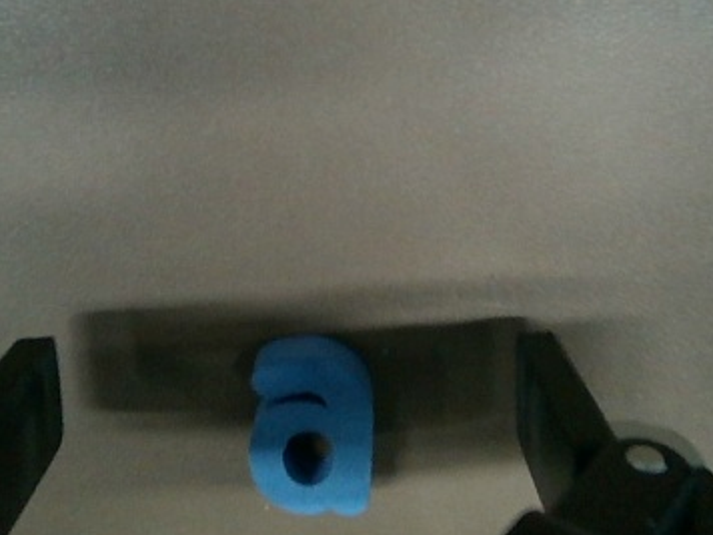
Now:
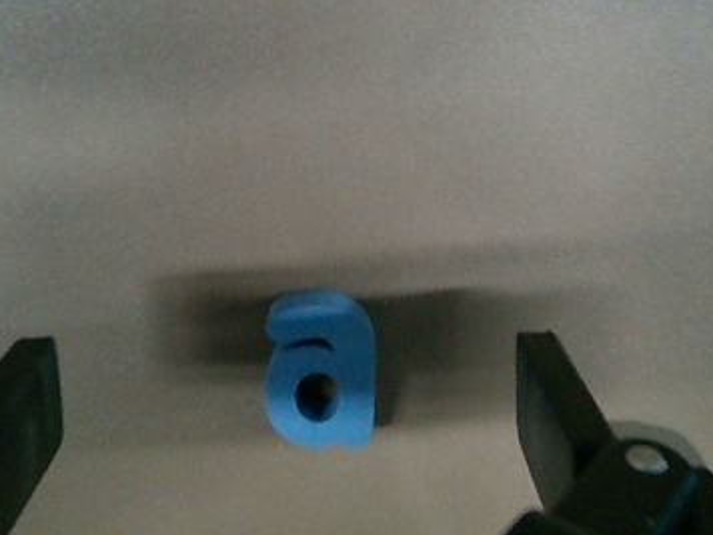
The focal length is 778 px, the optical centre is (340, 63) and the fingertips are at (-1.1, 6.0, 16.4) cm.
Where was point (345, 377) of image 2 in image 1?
[339, 436]
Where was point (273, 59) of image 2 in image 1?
[262, 80]
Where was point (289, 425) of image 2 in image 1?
[276, 489]
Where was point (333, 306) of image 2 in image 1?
[326, 357]
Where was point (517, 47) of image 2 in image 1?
[537, 69]
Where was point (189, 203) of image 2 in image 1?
[167, 238]
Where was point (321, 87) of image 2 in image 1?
[316, 112]
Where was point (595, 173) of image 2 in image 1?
[621, 210]
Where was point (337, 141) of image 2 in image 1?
[333, 171]
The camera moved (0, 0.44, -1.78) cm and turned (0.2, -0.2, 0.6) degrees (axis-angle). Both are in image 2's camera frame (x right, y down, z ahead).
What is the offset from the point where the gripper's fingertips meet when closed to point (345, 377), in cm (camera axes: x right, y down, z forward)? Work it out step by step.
In image 1: (339, 436)
Lens distortion: small
With the camera's turn undone = (339, 436) rotated by (-0.2, 0.2, -0.6) degrees = (346, 439)
Parallax in y = 439 - 377 = 62 px
Pixels from centre = 439 - 63 = 376 px
Depth = (focal length * move down - pixels from centre * move ahead) / parallax = (778 * 0.44 - 376 * (-1.78)) / 62 = (342.32 - (-669.28)) / 62 = 1011.6 / 62 = 16.3 cm
Right of the camera = (x - centre x) * depth / focal length = (345 - 340) * 16.3 / 778 = 0.1 cm
Down from the camera = (y - centre y) * depth / focal length = (377 - 63) * 16.3 / 778 = 6.6 cm
Offset = (right, down, depth) - fingertips = (0.1, 6.6, 16.3) - (-1.1, 6.0, 16.4) = (1.2, 0.6, -0.1) cm
Would the fingertips close on that exact spot? yes
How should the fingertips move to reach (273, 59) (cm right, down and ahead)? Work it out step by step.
In image 1: (262, 80)
Lens distortion: small
With the camera's turn undone = (262, 80) rotated by (-0.2, 0.2, -0.6) degrees = (265, 84)
Parallax in y = 84 - 59 = 25 px
Pixels from centre = 84 - 63 = 21 px
Depth = (focal length * move down - pixels from centre * move ahead) / parallax = (778 * 0.44 - 21 * (-1.78)) / 25 = (342.32 - (-37.38)) / 25 = 379.7 / 25 = 15.2 cm
Right of the camera = (x - centre x) * depth / focal length = (273 - 340) * 15.2 / 778 = -1.3 cm
Down from the camera = (y - centre y) * depth / focal length = (59 - 63) * 15.2 / 778 = -0.1 cm
Offset = (right, down, depth) - fingertips = (-1.3, -0.1, 15.2) - (-1.1, 6.0, 16.4) = (-0.2, -6.1, -1.2) cm
Would the fingertips close on that exact spot? no
